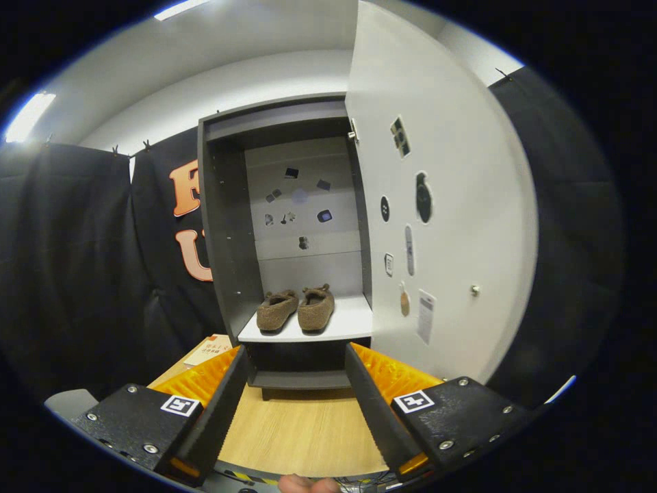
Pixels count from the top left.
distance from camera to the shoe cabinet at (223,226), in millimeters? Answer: Approximately 510 mm
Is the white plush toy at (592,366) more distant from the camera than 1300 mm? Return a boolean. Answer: I can't see the white plush toy here.
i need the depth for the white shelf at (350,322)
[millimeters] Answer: Approximately 547 mm
